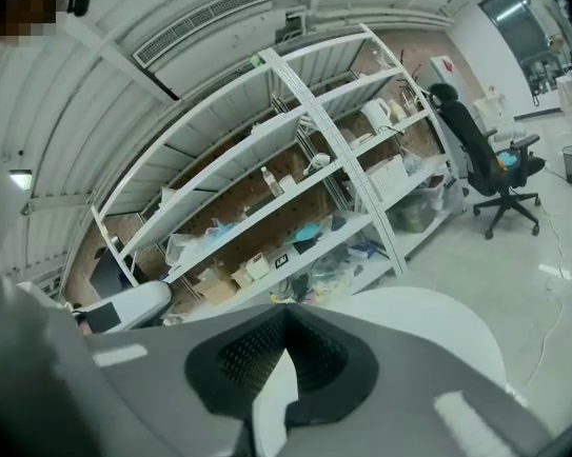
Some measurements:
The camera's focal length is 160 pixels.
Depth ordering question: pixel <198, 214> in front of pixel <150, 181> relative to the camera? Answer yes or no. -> No.
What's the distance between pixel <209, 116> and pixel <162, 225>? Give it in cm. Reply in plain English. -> The actual distance between pixel <209, 116> and pixel <162, 225> is close to 96.4 cm.
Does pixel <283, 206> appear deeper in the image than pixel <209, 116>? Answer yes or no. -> Yes.
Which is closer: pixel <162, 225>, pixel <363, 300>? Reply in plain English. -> In this photo, of pixel <162, 225> and pixel <363, 300>, the one closer to the camera is pixel <363, 300>.
